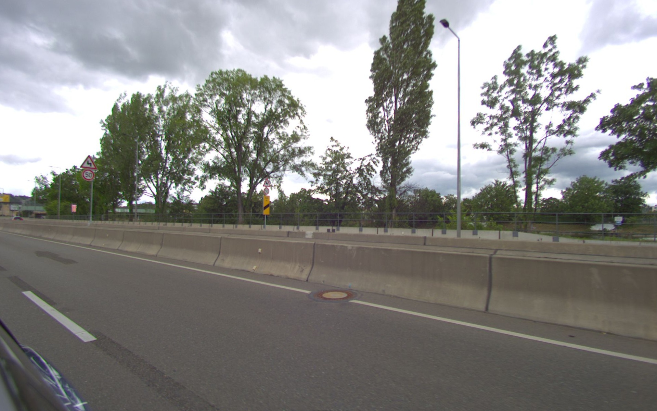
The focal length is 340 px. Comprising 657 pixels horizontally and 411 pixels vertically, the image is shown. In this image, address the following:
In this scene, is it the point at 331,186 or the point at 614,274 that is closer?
the point at 614,274

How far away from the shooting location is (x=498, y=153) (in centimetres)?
2441

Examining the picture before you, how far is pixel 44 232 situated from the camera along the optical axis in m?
22.9

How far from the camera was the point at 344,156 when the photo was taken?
1290 inches

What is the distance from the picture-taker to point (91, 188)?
194ft

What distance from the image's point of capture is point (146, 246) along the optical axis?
40.8 feet

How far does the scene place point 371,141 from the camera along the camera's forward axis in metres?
26.7

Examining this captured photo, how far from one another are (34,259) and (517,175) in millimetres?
26314

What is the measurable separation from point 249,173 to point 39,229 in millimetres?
20465

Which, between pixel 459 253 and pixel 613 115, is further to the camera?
pixel 613 115

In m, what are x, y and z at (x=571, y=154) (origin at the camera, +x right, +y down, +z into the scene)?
(15.82, -3.09, 21.77)

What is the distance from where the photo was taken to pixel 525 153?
22.6 metres

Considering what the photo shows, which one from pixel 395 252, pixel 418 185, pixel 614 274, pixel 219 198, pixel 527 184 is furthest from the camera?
pixel 219 198

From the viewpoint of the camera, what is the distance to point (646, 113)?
1887 cm

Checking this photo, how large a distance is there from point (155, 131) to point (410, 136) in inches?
1286

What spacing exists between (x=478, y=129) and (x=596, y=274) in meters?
23.2

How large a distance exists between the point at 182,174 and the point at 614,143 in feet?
147

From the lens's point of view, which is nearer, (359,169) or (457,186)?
(457,186)

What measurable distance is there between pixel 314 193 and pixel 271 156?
6.91 metres

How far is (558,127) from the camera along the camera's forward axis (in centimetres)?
2079

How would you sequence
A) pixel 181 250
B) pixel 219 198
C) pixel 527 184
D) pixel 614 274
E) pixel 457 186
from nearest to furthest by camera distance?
1. pixel 614 274
2. pixel 181 250
3. pixel 457 186
4. pixel 527 184
5. pixel 219 198

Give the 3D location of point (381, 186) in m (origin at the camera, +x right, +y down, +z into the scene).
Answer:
(4.71, -1.41, 27.89)

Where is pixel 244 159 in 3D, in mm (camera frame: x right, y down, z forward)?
(-8447, -4633, 36361)
